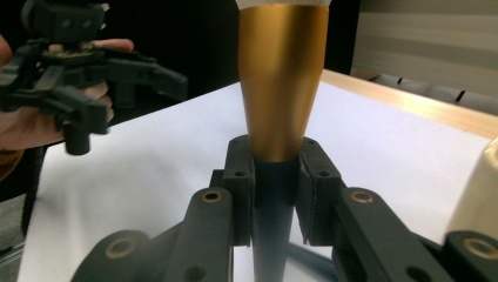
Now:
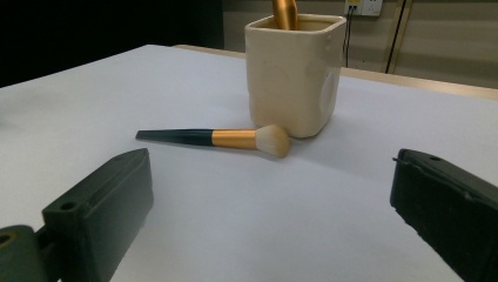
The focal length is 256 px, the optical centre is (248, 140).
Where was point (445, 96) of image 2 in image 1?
out of view
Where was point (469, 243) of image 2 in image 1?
on the gripper
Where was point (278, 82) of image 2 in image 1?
out of view
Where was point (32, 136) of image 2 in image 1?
[160, 196]
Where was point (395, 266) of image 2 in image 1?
out of view
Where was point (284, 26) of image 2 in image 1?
out of view
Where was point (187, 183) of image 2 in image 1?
out of view
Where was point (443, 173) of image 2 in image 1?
on the gripper
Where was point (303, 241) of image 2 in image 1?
out of view
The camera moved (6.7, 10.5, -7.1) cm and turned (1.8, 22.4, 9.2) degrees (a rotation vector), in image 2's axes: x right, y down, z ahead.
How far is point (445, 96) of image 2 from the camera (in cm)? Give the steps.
Same point in image 1: out of view, so can't triangulate
Estimated depth ≈ 33.3 cm
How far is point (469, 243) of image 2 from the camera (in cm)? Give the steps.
Same point in image 1: it moves with the camera, so can't triangulate
Estimated depth ≈ 6.0 cm
